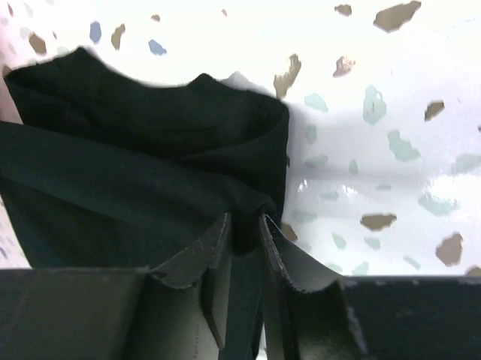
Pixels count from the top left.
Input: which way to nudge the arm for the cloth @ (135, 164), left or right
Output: Left, that's it.
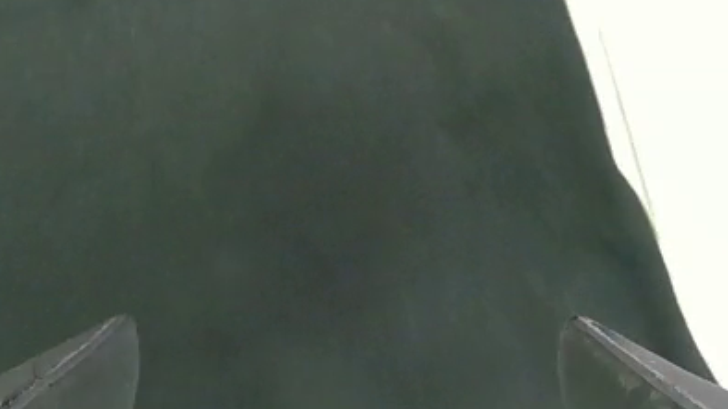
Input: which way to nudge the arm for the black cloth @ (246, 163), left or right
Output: Left, that's it.
